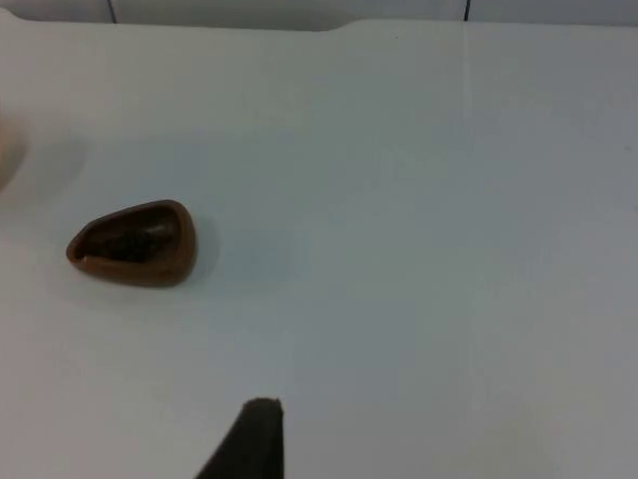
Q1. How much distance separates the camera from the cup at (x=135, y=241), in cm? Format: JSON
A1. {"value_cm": 48.5}

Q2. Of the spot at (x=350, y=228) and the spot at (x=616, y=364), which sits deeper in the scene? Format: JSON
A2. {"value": "spot at (x=350, y=228)"}

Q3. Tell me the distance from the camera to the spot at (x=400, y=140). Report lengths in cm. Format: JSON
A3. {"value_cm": 59.9}

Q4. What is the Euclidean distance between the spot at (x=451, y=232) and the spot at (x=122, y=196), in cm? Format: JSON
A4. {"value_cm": 27.3}

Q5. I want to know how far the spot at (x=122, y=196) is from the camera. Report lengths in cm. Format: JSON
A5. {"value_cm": 55.4}

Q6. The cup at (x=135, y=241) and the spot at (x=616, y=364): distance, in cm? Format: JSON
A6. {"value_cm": 34.6}

